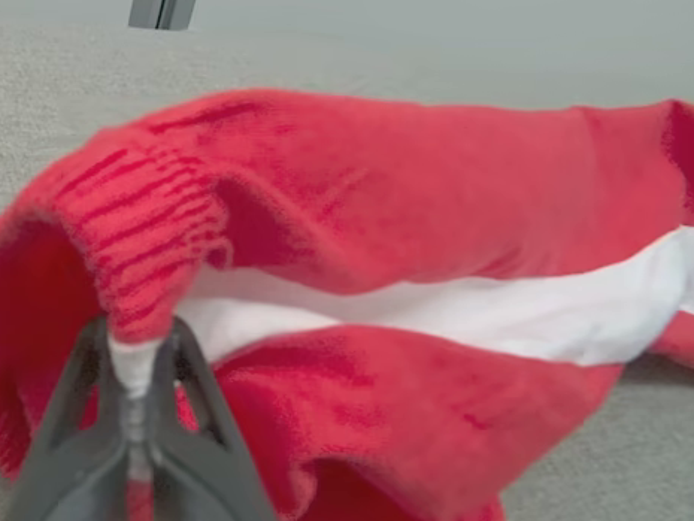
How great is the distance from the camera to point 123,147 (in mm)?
92

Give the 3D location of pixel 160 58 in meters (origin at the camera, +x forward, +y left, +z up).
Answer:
(0.354, 0.090, 0.100)

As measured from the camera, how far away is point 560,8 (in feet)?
3.072

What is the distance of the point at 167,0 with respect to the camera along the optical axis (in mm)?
696

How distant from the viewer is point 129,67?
1.090ft

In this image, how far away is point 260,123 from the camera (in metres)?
0.112

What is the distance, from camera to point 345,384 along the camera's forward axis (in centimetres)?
11.9

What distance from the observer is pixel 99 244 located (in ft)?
0.278

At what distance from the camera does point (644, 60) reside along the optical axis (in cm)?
106.5

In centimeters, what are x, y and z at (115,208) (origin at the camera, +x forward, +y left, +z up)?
(8.7, 2.8, 0.7)

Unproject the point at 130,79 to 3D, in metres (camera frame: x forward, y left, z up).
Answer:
(0.320, 0.095, 0.082)

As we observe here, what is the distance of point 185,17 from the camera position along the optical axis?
71.5 centimetres
